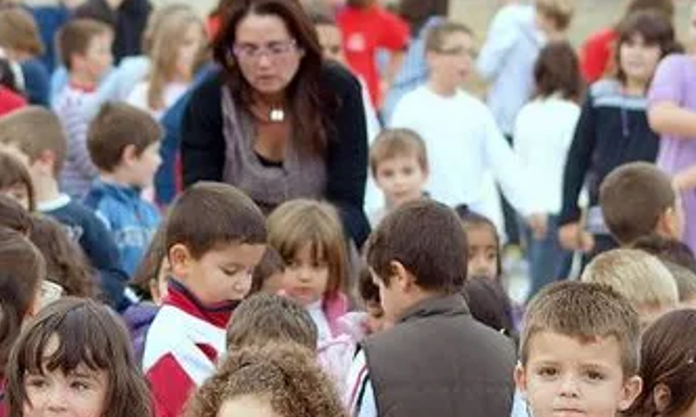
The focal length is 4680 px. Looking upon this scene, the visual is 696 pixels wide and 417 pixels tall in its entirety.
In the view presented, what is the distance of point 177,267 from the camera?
13.2 metres

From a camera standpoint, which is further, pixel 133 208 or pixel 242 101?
pixel 133 208

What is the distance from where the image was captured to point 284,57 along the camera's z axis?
15949mm

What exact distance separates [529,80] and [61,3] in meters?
4.90

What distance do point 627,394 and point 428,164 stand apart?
10.6 metres

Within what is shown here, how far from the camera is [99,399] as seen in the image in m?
10.3

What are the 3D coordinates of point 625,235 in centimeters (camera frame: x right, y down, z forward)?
(104, 10, 1746)

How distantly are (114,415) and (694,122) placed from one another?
409 inches

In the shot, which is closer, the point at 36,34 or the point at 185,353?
the point at 185,353

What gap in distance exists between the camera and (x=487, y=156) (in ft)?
73.9

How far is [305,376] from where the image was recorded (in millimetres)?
10351

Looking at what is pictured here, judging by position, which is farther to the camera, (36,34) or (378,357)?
(36,34)

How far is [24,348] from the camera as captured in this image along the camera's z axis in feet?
34.0

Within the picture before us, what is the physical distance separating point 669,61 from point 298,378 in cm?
1084

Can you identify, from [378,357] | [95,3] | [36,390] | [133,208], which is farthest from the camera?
[95,3]

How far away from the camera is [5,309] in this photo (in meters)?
12.8

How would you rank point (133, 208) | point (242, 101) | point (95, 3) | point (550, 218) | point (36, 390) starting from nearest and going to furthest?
point (36, 390)
point (242, 101)
point (133, 208)
point (550, 218)
point (95, 3)

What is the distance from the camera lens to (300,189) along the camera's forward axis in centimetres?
1606

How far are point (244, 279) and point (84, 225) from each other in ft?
14.0

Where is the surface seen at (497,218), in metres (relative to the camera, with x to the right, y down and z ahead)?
(0.76, 0.05, 23.60)

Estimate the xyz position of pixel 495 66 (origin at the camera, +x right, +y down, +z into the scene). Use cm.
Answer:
(97, -94, 3087)

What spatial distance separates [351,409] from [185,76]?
13015 millimetres

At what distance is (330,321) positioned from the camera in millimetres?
14620
